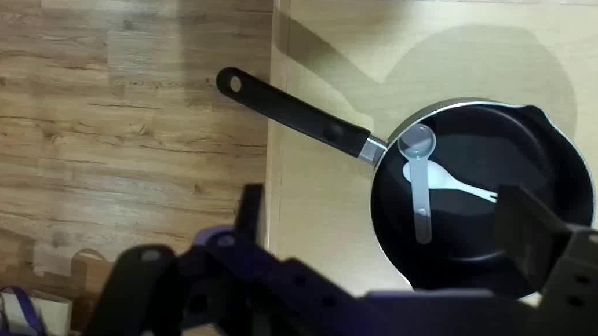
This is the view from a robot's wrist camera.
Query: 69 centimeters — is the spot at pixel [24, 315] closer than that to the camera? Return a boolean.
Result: false
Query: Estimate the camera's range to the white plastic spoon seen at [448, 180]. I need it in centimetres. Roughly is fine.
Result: about 49 centimeters
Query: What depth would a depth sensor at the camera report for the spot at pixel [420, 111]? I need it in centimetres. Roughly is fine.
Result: about 48 centimeters
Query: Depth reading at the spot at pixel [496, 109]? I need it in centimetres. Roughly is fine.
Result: about 46 centimeters
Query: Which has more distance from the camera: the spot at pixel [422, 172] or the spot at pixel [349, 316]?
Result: the spot at pixel [422, 172]
